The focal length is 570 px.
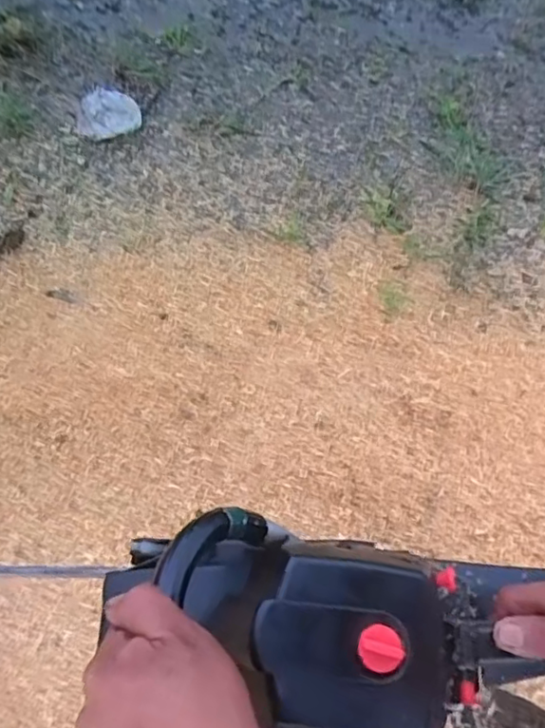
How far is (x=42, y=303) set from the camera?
101.7 cm

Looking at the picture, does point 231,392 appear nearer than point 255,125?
Yes

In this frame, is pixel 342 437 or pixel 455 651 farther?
pixel 342 437

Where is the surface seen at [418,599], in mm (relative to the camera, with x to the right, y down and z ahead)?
(94, 151, 368)

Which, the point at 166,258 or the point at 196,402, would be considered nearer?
the point at 196,402

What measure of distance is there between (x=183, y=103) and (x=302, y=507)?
3.039 feet

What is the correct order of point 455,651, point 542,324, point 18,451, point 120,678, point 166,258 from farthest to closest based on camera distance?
point 542,324 > point 166,258 > point 18,451 > point 455,651 > point 120,678

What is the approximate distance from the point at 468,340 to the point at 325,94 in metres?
0.69

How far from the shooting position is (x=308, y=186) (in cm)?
119.6

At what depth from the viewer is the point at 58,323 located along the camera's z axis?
3.282ft

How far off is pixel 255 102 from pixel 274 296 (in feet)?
1.70

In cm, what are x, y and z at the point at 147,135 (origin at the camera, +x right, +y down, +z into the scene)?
(-26.6, -48.6, 121.7)

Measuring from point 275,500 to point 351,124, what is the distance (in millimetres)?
889

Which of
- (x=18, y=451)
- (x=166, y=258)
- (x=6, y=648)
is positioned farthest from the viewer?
(x=166, y=258)

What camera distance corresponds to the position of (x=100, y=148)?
47.06 inches

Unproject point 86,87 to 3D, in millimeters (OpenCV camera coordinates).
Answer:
(-410, -610, 1264)

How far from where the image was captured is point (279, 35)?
4.688 feet

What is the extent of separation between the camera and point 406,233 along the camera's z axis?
1.20m

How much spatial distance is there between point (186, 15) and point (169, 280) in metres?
0.80

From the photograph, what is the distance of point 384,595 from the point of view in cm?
36.2

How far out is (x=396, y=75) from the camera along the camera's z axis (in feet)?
4.67

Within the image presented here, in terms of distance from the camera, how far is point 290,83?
4.399ft

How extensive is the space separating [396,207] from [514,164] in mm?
385
